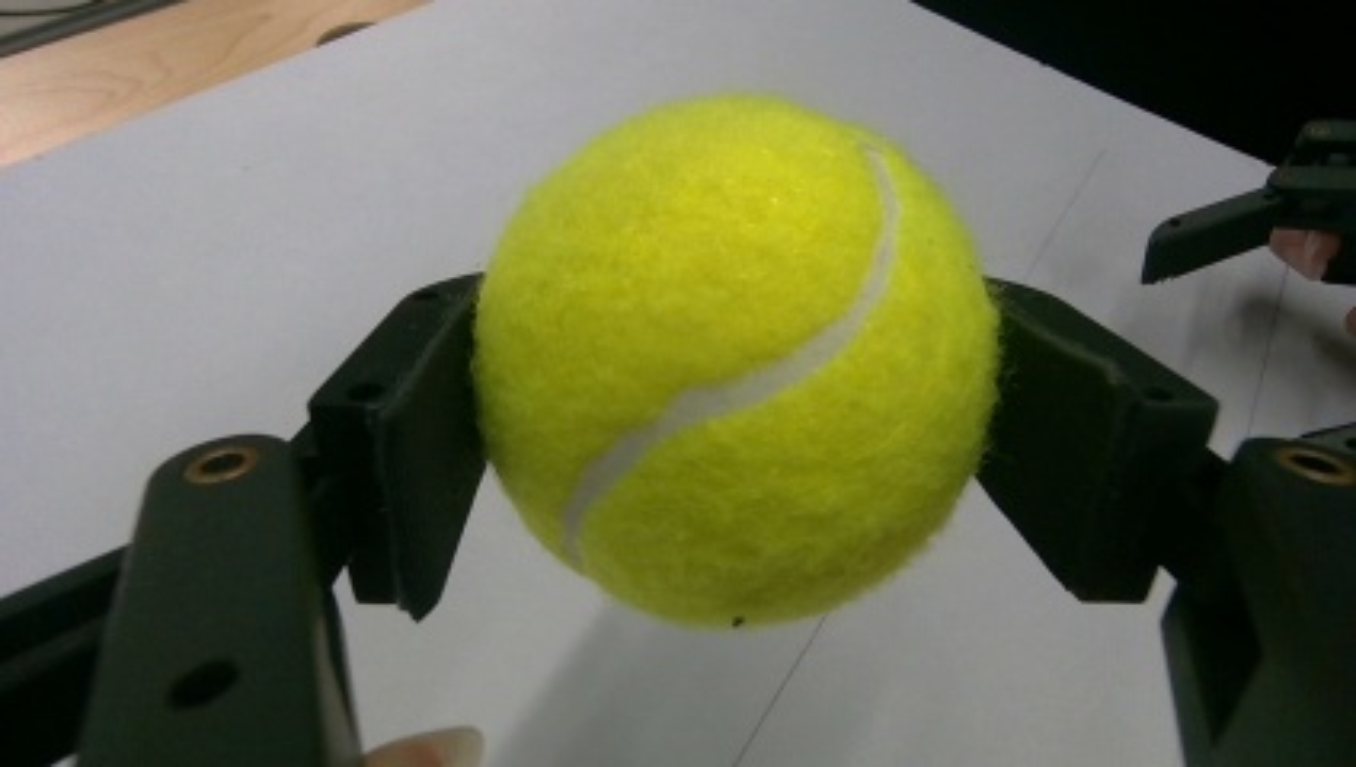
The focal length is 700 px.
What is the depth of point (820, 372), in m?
0.073
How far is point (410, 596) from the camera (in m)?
0.081
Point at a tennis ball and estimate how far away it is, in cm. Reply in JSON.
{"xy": [737, 317], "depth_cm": 7.3}
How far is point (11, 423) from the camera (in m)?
0.184
